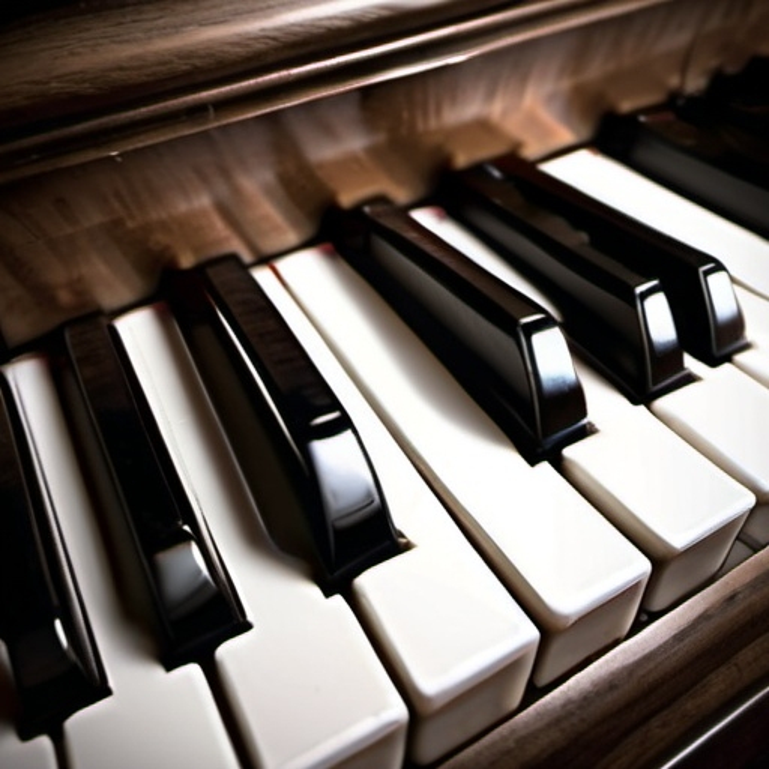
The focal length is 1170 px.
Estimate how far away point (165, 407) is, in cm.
31.7
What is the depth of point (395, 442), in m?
0.309
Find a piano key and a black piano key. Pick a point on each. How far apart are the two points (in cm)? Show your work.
Piano key: at (428, 588), depth ≈ 27.3 cm
Black piano key: at (153, 502), depth ≈ 27.5 cm
Gap across the image ≈ 6.8 cm
Depth gap = 27.5 − 27.3 = 0.2 cm
Distance = √(gap across the image² + depth gap²) = √(6.8² + 0.2²) = 6.8 cm
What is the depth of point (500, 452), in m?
0.306
